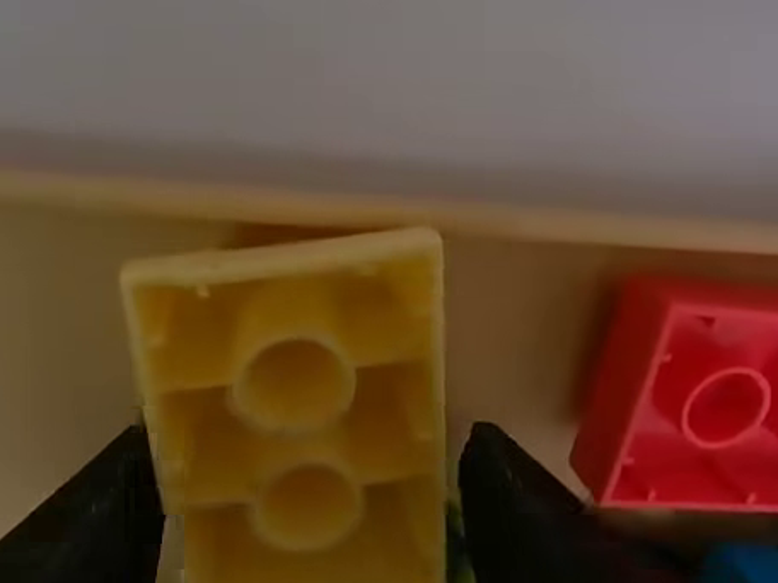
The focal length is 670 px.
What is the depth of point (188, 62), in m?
0.081
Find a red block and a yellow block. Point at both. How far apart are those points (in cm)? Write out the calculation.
Red block: at (729, 404), depth ≈ 9.2 cm
Yellow block: at (297, 317), depth ≈ 7.5 cm
Difference across the image ≈ 6.2 cm
Depth difference = 9.2 − 7.5 = 1.7 cm
Distance = √(difference across the image² + depth difference²) = √(6.2² + 1.7²) = 6.4 cm
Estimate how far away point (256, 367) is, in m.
0.079
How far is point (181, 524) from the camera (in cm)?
8.2
